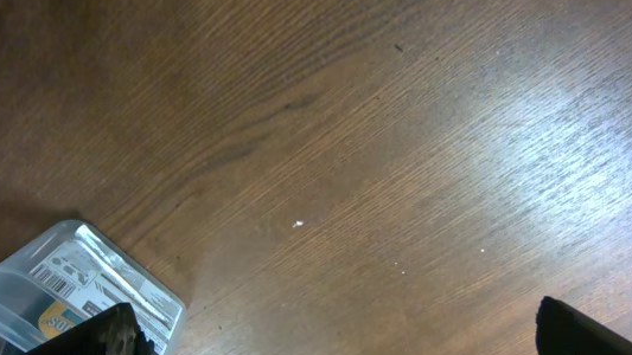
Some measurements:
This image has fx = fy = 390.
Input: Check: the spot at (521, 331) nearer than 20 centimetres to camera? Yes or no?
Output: no
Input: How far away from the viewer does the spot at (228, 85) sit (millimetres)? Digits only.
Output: 233
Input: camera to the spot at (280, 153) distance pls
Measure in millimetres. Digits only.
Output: 249
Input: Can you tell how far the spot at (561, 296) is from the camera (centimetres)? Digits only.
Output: 29.2
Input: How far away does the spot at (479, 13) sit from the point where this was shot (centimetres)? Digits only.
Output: 21.6
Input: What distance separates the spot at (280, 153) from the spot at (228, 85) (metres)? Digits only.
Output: 0.052
